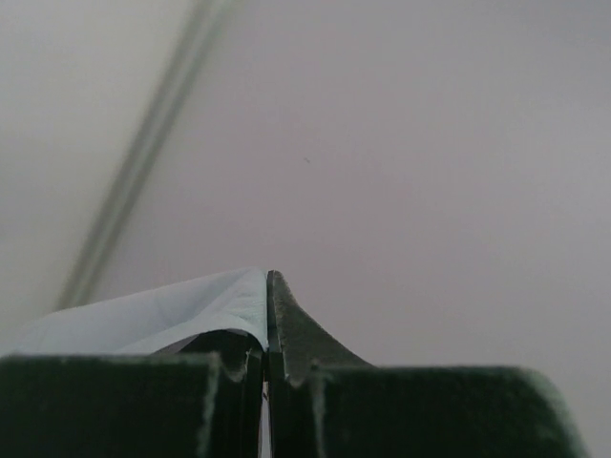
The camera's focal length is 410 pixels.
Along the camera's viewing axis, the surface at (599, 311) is 0.37 m out.
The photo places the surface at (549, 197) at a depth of 0.37 m.
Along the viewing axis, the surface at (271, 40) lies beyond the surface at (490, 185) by 0.06 m.
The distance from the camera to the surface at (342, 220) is 0.44 m.
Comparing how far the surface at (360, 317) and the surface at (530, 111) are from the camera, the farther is the surface at (360, 317).
